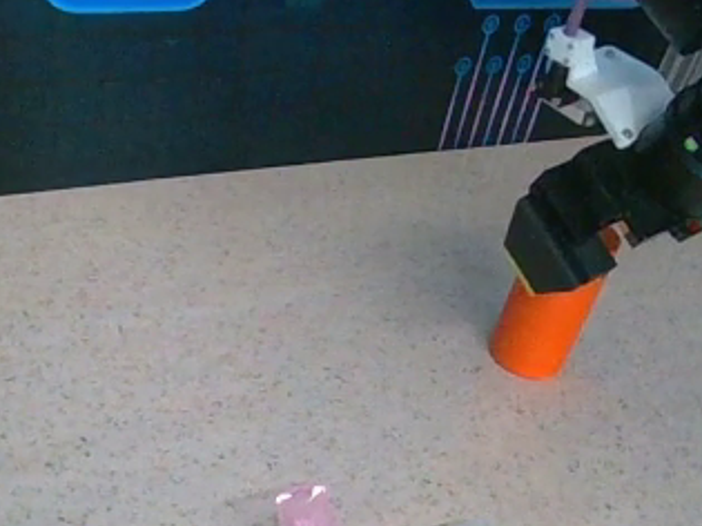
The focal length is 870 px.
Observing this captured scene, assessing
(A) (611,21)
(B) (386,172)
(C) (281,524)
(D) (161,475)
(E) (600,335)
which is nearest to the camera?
(C) (281,524)

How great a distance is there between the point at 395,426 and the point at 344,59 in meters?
0.35

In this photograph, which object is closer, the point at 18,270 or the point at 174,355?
the point at 174,355

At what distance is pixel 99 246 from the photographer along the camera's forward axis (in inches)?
25.01

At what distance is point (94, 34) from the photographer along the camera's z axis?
63.6 cm

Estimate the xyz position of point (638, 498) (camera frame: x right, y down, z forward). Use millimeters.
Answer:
(174, 144, 537)

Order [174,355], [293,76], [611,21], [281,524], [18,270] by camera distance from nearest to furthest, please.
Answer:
[281,524] < [174,355] < [18,270] < [293,76] < [611,21]

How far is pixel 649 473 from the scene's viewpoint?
0.56 meters

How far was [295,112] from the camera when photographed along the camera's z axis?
30.24 inches

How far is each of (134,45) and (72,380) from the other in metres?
0.27

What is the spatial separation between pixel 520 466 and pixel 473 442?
3.2cm

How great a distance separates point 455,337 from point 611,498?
0.519ft

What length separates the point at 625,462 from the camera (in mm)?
562

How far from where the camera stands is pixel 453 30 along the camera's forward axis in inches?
31.82

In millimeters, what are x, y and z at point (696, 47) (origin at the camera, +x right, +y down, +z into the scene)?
(164, -102, 445)

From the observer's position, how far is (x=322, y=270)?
2.192ft

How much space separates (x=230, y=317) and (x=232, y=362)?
0.05 metres

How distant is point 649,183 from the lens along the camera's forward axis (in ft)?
1.59

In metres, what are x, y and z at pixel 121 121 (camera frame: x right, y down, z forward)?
(-0.182, -0.112, 0.684)

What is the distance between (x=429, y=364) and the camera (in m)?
0.60

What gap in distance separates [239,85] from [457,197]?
0.22 metres

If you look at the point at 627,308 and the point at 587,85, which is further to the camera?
the point at 627,308

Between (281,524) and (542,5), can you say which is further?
(542,5)
